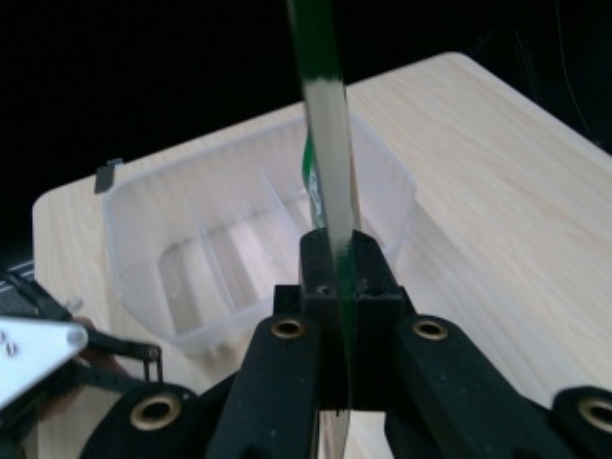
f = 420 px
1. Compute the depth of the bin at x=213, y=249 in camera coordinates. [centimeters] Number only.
41.5
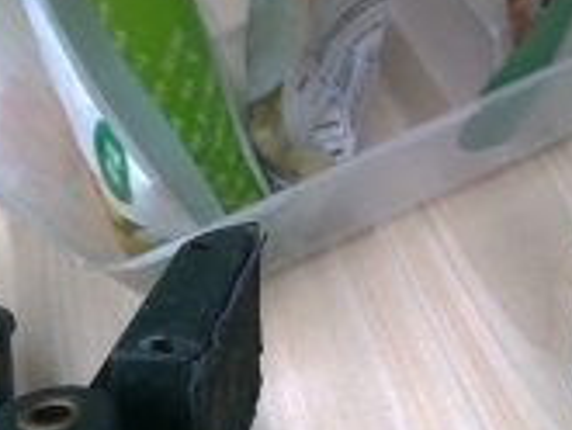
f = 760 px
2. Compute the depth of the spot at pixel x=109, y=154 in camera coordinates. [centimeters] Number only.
22.5
